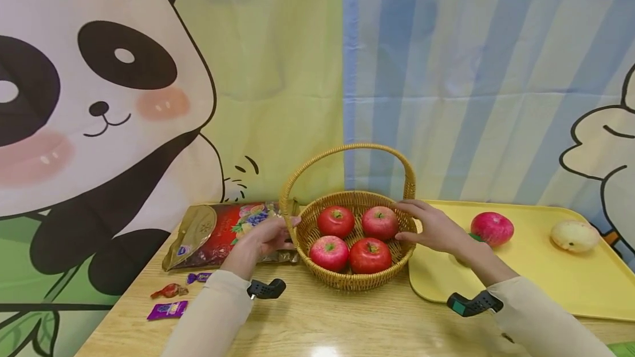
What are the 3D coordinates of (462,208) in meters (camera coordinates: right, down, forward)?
(0.356, 0.081, 0.631)

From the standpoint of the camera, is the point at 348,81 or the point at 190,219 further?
the point at 190,219

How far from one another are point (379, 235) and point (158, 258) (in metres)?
0.486

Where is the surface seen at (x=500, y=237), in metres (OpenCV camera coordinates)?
(0.371, 0.132, 0.514)

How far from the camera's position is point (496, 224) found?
0.526 meters

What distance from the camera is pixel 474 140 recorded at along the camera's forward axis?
57.8 cm

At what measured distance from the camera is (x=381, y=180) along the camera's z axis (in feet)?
2.115

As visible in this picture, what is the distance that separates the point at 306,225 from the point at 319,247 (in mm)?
99

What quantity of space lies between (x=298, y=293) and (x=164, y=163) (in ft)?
1.409

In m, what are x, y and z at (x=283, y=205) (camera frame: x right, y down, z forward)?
(-0.056, 0.050, 0.452)

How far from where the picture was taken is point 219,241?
0.591 m

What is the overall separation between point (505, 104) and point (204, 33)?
591 mm

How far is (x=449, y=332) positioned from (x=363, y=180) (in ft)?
1.233

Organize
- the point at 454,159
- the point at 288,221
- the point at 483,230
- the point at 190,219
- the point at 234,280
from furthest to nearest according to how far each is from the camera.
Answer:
1. the point at 190,219
2. the point at 454,159
3. the point at 483,230
4. the point at 288,221
5. the point at 234,280

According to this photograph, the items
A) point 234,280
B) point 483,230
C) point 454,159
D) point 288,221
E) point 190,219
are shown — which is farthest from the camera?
point 190,219

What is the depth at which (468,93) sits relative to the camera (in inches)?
19.93

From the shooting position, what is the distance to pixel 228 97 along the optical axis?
0.565 meters

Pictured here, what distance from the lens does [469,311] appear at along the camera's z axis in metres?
0.350

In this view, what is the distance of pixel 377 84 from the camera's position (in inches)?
20.00

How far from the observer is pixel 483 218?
21.91 inches

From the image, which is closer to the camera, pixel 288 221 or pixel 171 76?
pixel 288 221

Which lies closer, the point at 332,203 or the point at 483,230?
the point at 483,230

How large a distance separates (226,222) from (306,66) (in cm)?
41.5
